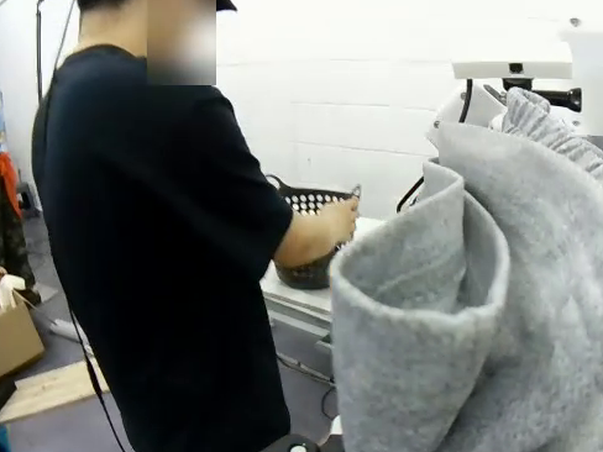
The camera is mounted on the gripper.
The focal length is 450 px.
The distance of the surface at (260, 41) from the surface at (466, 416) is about 7.4 ft.
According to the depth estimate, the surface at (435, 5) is 5.4 ft from the camera.
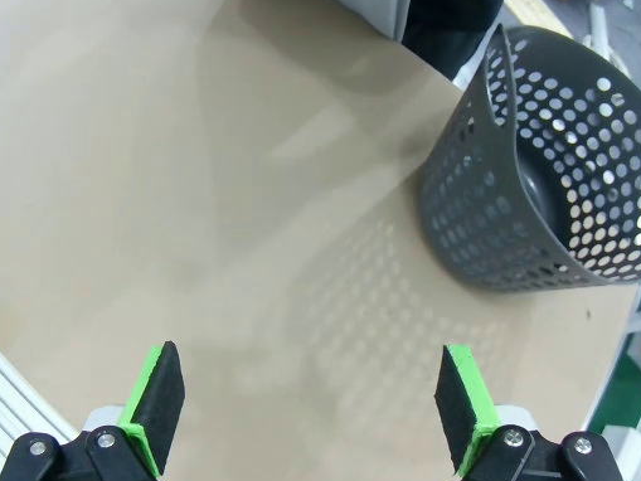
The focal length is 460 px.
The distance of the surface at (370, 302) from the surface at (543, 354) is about 0.7 ft.
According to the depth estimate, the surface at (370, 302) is 1.5 ft from the camera.
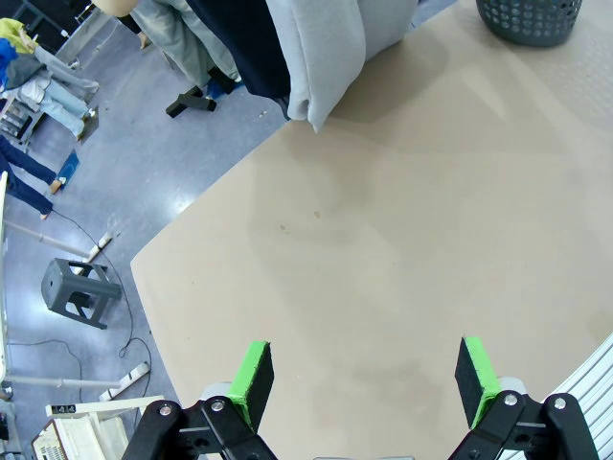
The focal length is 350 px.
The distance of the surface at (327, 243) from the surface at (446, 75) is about 1.1 ft.
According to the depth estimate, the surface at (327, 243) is 1.6 ft from the camera.
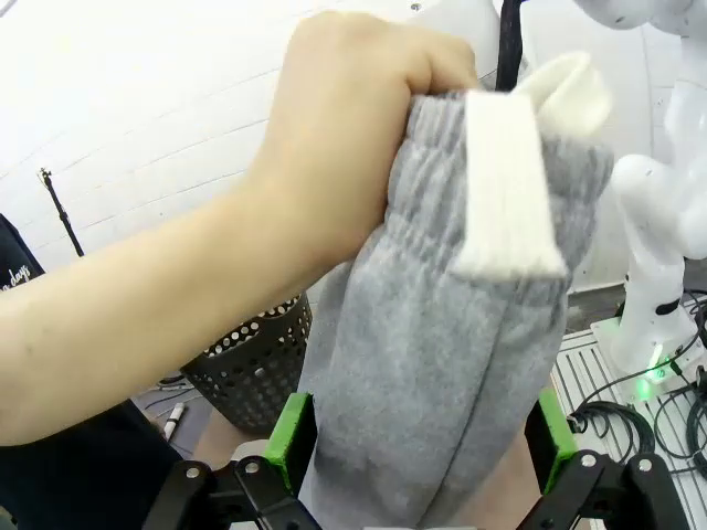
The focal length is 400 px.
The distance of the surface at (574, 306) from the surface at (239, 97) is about 6.4 ft.
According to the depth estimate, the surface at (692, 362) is 1.9 ft from the camera.
